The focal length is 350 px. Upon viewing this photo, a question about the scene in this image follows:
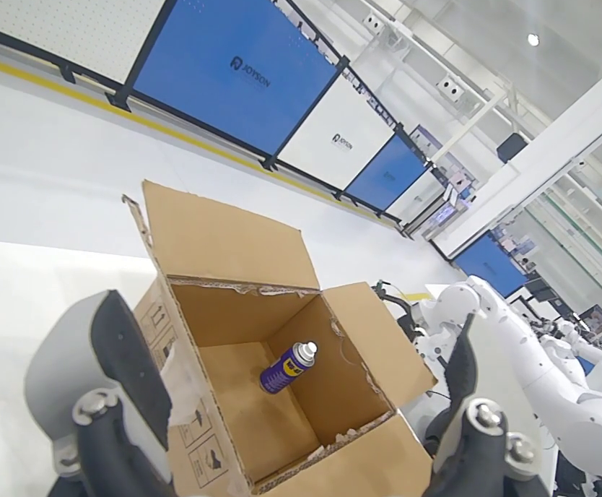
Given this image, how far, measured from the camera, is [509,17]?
7045 millimetres

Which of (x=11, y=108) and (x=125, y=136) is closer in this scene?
(x=11, y=108)

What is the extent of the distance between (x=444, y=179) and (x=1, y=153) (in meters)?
5.656

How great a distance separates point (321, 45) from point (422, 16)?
5.787m

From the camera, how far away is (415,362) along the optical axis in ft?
1.855

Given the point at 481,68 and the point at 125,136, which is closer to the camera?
the point at 125,136

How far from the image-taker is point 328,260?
288.4 cm

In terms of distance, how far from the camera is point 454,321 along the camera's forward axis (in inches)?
25.07

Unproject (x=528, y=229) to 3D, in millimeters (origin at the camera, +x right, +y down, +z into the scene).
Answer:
(4971, -422, 7620)

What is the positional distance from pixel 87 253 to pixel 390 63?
744.0cm

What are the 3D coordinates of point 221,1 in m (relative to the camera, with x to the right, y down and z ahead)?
(-0.479, -1.480, 2.232)

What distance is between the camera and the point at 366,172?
14.401ft

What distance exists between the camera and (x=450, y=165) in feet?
23.320

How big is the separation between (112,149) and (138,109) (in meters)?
0.714

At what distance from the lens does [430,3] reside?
7380mm

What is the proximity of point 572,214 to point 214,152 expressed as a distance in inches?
308.04

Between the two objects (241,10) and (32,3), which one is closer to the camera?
(32,3)

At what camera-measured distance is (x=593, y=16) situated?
20.618 ft

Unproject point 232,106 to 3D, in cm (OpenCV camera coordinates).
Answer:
(-52.9, -108.0, 279.8)

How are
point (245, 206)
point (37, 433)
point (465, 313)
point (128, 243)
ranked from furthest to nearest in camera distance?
point (245, 206), point (128, 243), point (465, 313), point (37, 433)

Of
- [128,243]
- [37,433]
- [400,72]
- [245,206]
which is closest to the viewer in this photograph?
[37,433]

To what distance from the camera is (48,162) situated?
4.862 ft

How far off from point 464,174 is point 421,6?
348.5 cm
